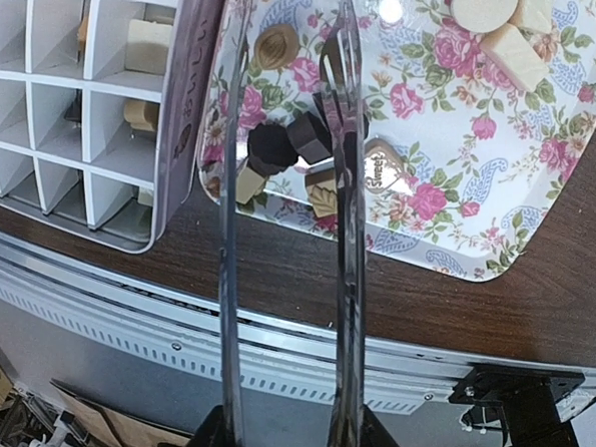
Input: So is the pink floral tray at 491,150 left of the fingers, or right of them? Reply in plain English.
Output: Compared with the jaws, the pink floral tray at 491,150 is off to the right.
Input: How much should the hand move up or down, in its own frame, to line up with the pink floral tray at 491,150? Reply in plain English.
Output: The gripper's vertical error to the pink floral tray at 491,150, expressed in its own frame, is 6.5 cm up.
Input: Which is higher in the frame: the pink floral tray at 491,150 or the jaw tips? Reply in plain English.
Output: In the frame, the pink floral tray at 491,150 appears higher than the jaw tips.
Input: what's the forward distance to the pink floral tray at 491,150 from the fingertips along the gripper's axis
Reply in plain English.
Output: Only counting the approach direction, the pink floral tray at 491,150 is forward of the fingertip plane by 11.4 cm.
